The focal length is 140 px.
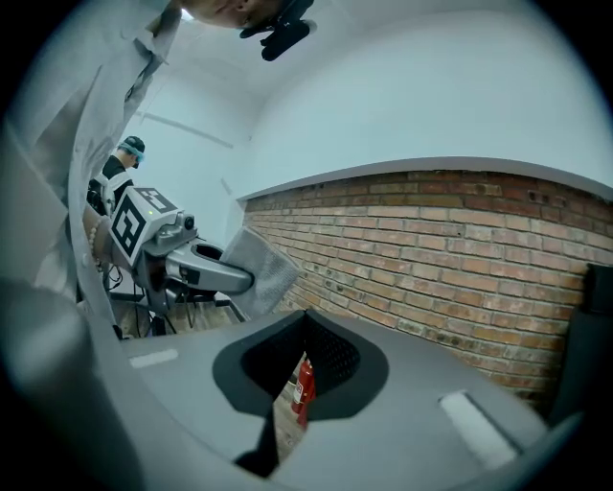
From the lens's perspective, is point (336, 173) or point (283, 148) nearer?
point (336, 173)

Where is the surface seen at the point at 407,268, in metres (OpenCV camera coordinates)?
(0.409, 0.109, 0.521)

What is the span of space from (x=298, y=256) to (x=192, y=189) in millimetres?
1523

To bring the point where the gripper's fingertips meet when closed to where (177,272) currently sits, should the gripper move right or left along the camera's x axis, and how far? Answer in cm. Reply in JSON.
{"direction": "left", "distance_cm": 14.3}

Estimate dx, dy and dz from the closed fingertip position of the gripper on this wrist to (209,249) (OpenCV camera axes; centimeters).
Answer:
(-14.1, -4.2, 8.7)

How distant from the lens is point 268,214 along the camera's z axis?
1321mm

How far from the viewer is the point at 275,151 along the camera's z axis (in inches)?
44.68

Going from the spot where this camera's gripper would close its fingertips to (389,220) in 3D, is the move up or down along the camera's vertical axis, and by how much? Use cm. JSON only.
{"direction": "up", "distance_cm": 15.3}

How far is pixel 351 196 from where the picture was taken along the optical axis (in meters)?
0.75

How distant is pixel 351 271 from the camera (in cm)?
69.3

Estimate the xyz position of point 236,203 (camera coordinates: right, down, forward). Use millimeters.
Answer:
(-913, -492, 1711)

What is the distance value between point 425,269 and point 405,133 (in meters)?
0.55

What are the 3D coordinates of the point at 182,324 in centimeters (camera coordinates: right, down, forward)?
(-128.8, 84.7, 109.5)

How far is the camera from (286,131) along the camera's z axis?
1.07 meters

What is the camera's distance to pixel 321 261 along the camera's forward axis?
2.731ft

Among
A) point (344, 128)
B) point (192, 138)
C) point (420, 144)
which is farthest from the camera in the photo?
point (192, 138)

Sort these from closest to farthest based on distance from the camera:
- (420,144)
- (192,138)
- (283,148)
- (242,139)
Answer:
(420,144), (283,148), (192,138), (242,139)

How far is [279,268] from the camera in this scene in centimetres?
16.3

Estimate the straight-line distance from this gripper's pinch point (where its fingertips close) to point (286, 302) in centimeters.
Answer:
97.1

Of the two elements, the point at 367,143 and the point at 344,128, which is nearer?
the point at 367,143

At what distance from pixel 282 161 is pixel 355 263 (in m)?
0.91

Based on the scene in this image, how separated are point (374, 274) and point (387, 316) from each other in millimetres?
195

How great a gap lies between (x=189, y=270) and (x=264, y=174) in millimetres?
1261

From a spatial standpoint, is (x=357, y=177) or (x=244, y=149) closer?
(x=357, y=177)

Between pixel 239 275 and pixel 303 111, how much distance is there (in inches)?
54.26

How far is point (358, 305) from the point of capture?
642 millimetres

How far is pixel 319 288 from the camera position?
815 mm
